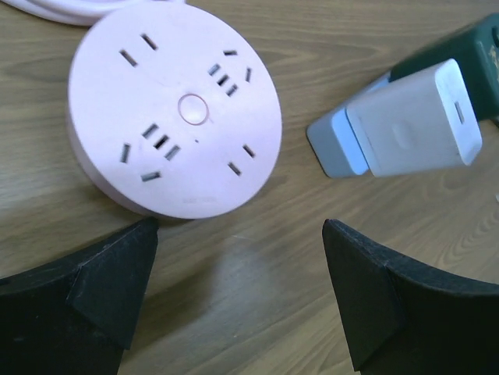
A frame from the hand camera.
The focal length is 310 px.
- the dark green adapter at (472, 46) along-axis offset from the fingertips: 10cm
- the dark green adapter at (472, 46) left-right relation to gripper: right
